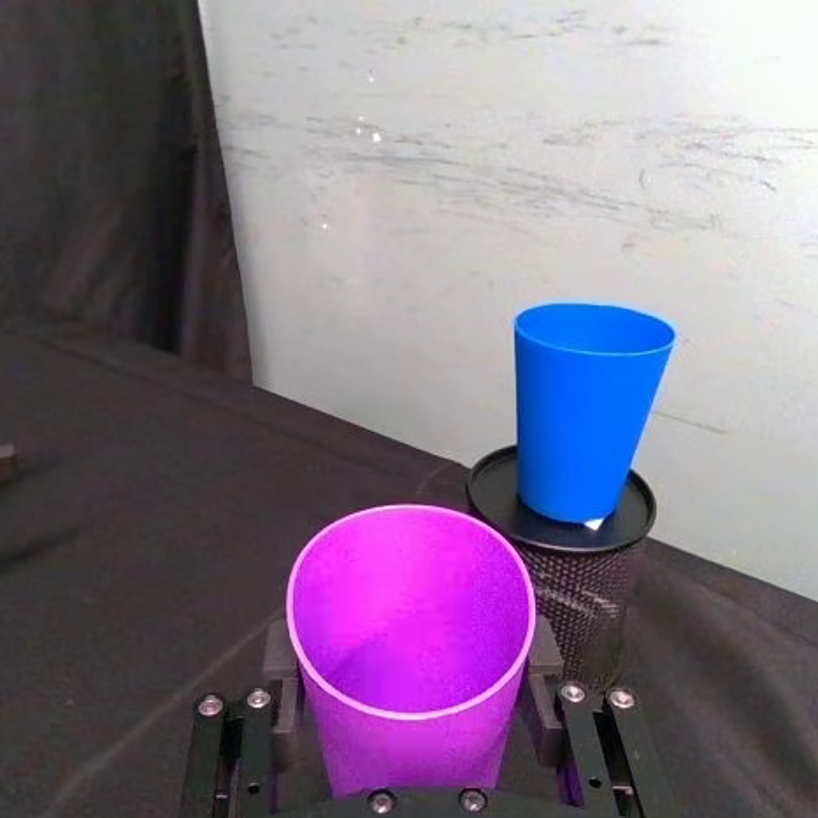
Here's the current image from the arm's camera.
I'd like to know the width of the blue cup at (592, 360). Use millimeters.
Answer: 50 millimeters
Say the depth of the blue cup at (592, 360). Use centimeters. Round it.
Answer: 25 centimeters
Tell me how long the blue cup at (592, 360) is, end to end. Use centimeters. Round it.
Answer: 10 centimeters
